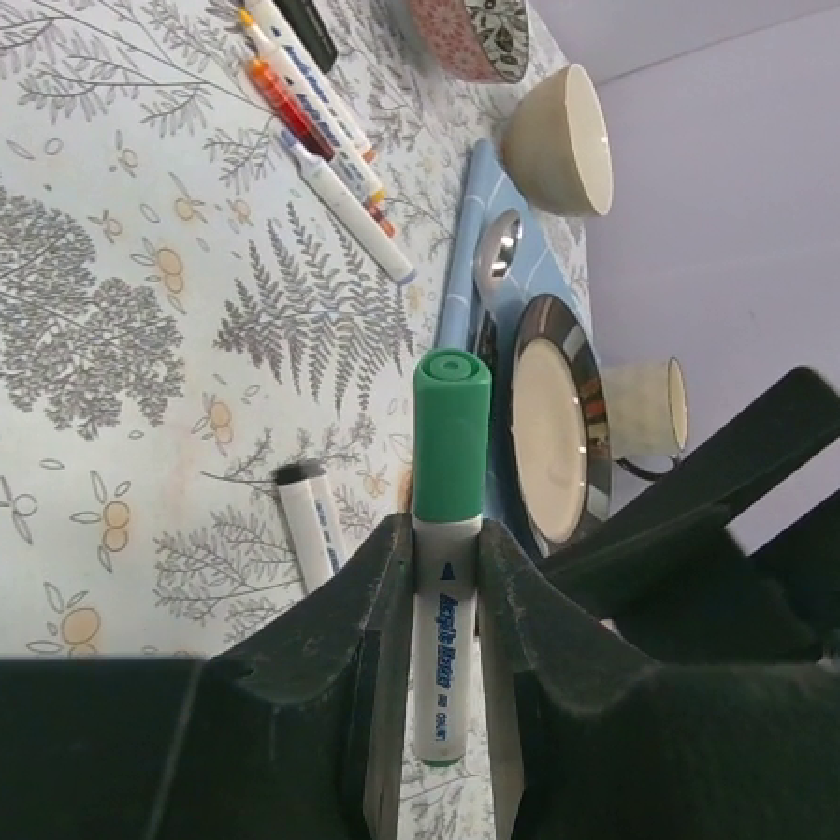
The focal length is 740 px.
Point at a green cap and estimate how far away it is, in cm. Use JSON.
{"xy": [451, 376], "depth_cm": 11.7}
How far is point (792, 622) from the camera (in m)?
0.207
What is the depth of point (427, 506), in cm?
13.0
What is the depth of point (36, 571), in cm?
21.6
